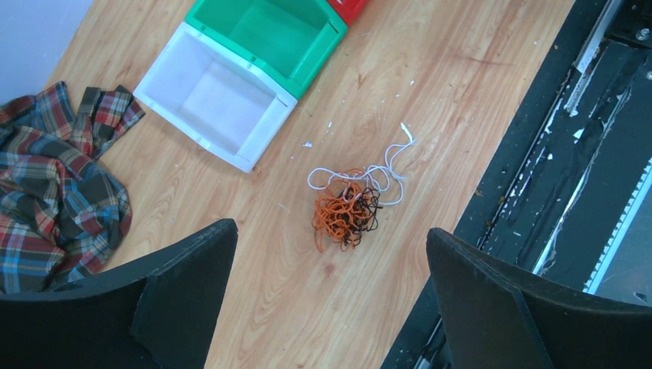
Query: Is 20 cm of forward travel enough to carry the fingertips beyond the point where they line up with the green bin at [284, 34]? (yes/no)
Result: no
Query: Down or up in the picture: which way must the green bin at [284, 34] go to end up at the white plastic bin at [207, 90]?
Result: down
Query: Could you check whether the white plastic bin at [207, 90] is right or left of the gripper in this image?
Result: left
Query: In this photo, is the gripper on the left or the right side of the green bin at [284, 34]?
Result: right
Query: Moving the gripper 66 cm ahead, are its fingertips carried past the white plastic bin at [207, 90]? (yes/no)
Result: yes
